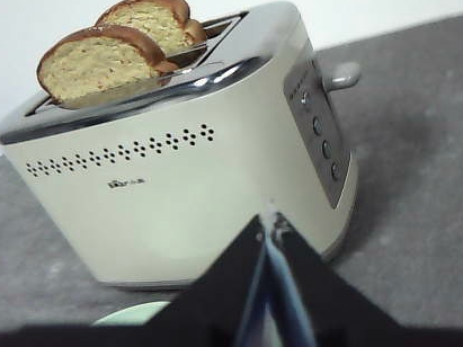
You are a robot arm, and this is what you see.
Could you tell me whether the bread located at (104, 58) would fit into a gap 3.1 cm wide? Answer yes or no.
No
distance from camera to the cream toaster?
Approximately 35.3 cm
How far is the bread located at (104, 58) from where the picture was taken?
Approximately 35.2 cm
